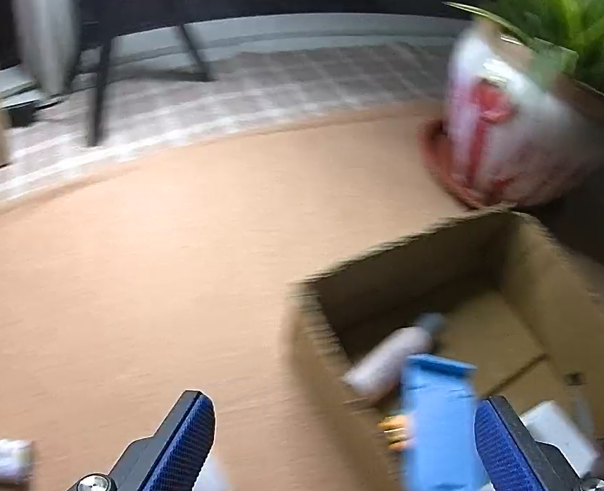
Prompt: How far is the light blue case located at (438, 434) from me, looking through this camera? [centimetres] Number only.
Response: 19.0

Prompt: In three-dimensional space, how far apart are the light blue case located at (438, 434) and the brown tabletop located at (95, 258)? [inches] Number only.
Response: 9.2

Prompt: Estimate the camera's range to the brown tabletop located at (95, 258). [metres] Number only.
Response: 0.267

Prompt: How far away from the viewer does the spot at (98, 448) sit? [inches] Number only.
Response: 7.6

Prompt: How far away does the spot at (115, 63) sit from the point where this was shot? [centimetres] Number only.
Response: 42.5

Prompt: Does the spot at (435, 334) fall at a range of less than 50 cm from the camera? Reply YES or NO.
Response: YES

